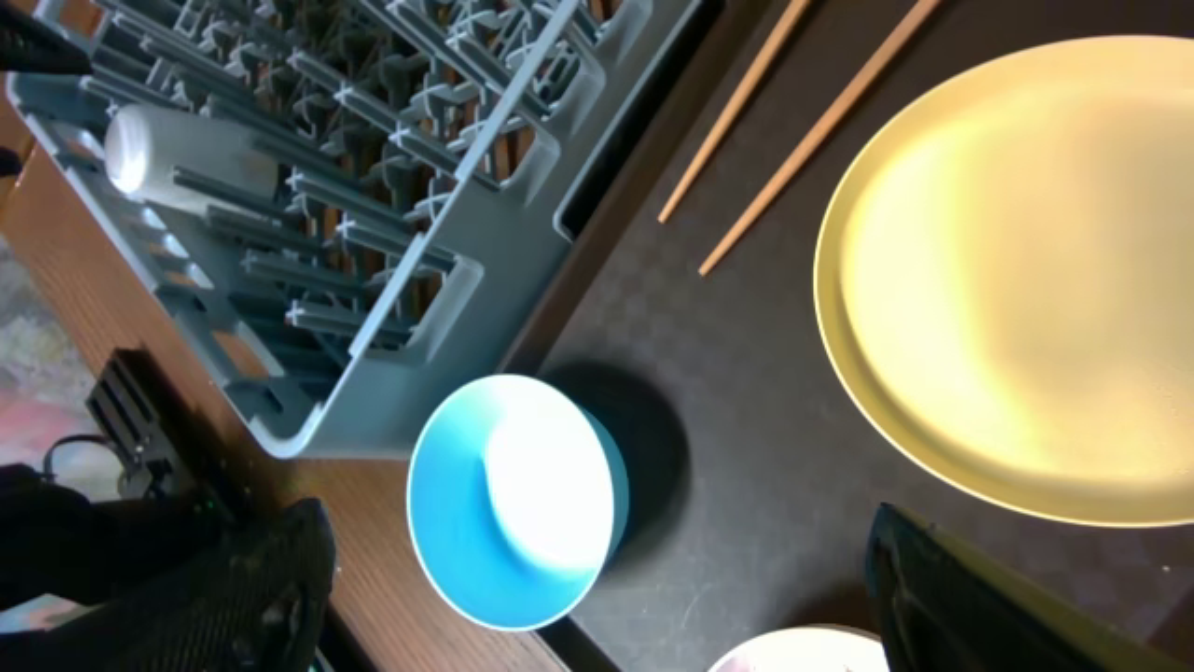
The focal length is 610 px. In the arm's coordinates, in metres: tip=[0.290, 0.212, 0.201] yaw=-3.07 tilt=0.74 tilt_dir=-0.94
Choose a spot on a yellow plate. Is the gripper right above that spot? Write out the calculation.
Yellow plate: at (1004, 269)
Where the gripper would land: (788, 481)
Gap right in the picture ≈ 0.092 m
Gap up in the picture ≈ 0.089 m
Picture right, in the arm's axes = (cos(yaw), sin(yaw)) = (cos(-3.07), sin(-3.07)) = (-0.997, -0.072)
Picture up, in the arm's axes = (-sin(yaw), cos(yaw)) = (0.072, -0.997)
Move = gap right × picture right + gap up × picture up = 0.092 × (-0.997, -0.072) + 0.089 × (0.072, -0.997) = (-0.085, -0.095) m
New position = tip + move = (0.290, 0.212) + (-0.085, -0.095) = (0.205, 0.117) m
Distance to move = √((-0.085)² + (-0.095)²) = 0.127 m
Lined up (within 0.02 m)? 0.127 ≥ 0.02, so no
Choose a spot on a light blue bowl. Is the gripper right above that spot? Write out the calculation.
Light blue bowl: at (515, 478)
Where the gripper would land: (788, 481)
Gap right in the picture ≈ -0.147 m
Gap up in the picture ≈ -0.003 m
Picture right, in the arm's axes = (cos(yaw), sin(yaw)) = (cos(-3.07), sin(-3.07)) = (-0.997, -0.072)
Picture up, in the arm's axes = (-sin(yaw), cos(yaw)) = (0.072, -0.997)
Move = gap right × picture right + gap up × picture up = -0.147 × (-0.997, -0.072) + (-0.003) × (0.072, -0.997) = (0.146, 0.014) m
New position = tip + move = (0.290, 0.212) + (0.146, 0.014) = (0.436, 0.226) m
Distance to move = √(0.146² + 0.014²) = 0.147 m
Lined up (within 0.02 m)? 0.147 ≥ 0.02, so no
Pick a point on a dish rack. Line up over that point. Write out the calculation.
Dish rack: at (433, 109)
Where the gripper would land: (788, 481)
Gap right in the picture ≈ -0.202 m
Gap up in the picture ≈ 0.225 m
Picture right, in the arm's axes = (cos(yaw), sin(yaw)) = (cos(-3.07), sin(-3.07)) = (-0.997, -0.072)
Picture up, in the arm's axes = (-sin(yaw), cos(yaw)) = (0.072, -0.997)
Move = gap right × picture right + gap up × picture up = -0.202 × (-0.997, -0.072) + 0.225 × (0.072, -0.997) = (0.218, -0.210) m
New position = tip + move = (0.290, 0.212) + (0.218, -0.210) = (0.508, 0.002) m
Distance to move = √(0.218² + (-0.210)²) = 0.303 m
Lined up before the move (within 0.02 m)? 0.303 ≥ 0.02, so no
